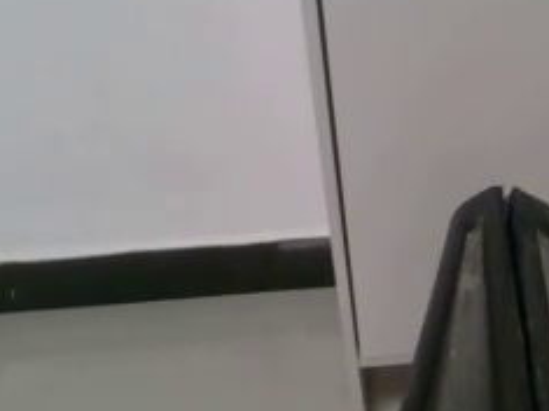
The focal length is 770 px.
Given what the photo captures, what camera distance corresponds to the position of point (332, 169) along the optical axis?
0.444 metres

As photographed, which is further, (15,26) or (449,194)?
(15,26)

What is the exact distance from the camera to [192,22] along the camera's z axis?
64.5 cm

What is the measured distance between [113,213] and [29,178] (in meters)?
0.074

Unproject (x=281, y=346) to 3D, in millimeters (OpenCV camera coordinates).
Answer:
(9, 131, 717)

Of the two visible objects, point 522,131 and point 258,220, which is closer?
point 522,131

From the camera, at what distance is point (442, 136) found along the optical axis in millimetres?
433

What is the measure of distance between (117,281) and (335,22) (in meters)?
0.443

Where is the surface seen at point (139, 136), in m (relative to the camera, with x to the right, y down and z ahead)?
(-0.110, -0.058, 0.701)

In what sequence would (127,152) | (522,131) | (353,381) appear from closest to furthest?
(522,131)
(353,381)
(127,152)

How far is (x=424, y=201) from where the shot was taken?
1.504 ft

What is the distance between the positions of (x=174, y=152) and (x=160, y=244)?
0.321 ft

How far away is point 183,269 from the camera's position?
2.492 ft

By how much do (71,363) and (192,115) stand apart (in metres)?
0.256

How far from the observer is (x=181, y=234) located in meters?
0.749

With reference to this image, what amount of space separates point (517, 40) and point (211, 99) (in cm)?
33.0

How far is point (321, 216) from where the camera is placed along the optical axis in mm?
732

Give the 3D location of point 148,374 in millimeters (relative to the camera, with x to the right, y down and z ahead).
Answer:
(-109, 153, 722)

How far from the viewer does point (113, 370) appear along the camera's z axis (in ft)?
2.400

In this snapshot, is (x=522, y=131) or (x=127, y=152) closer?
(x=522, y=131)

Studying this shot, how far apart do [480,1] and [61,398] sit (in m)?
0.519

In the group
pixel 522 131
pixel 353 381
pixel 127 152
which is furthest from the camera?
pixel 127 152

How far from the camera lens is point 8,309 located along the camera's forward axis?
79.1 centimetres
